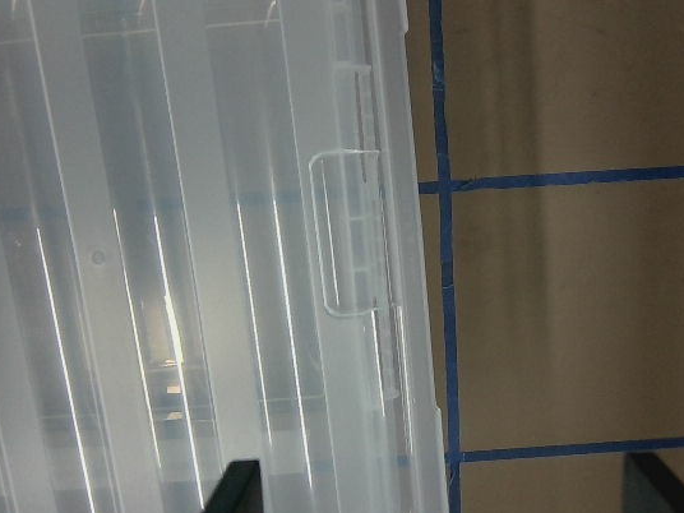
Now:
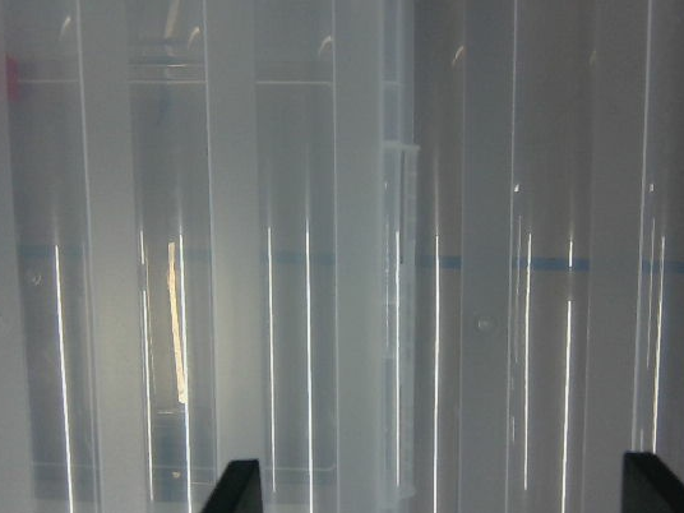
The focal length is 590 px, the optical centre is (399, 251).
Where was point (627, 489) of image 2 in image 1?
on the gripper
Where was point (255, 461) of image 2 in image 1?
on the gripper
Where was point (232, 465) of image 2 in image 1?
on the gripper
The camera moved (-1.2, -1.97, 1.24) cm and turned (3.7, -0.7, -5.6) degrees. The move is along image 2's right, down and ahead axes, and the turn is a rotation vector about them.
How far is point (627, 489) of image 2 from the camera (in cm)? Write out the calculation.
In image 1: it moves with the camera, so can't triangulate
Depth by eye ~ 14.5 cm
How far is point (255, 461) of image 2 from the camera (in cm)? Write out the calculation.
In image 1: it moves with the camera, so can't triangulate
Depth by eye ~ 14.5 cm
